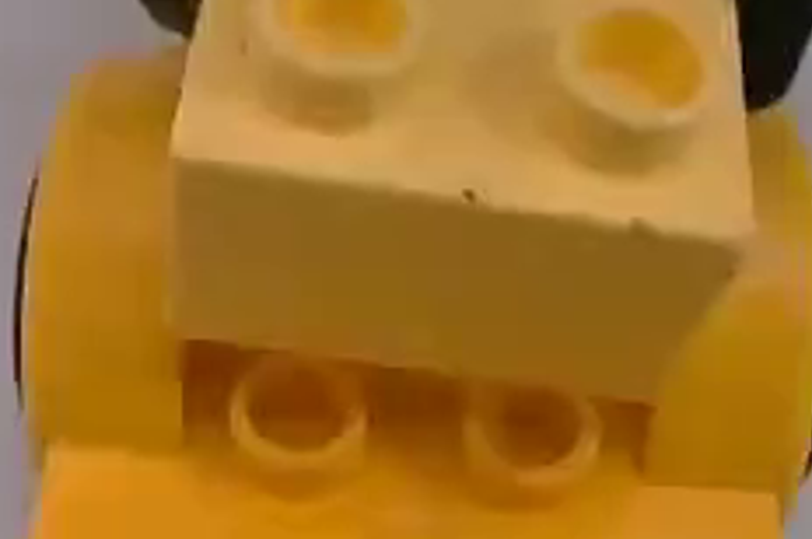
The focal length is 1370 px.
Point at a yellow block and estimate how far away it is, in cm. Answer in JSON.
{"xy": [463, 124], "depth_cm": 7.8}
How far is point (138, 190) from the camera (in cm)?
9.5
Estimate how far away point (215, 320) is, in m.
0.085
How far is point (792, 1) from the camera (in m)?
0.085
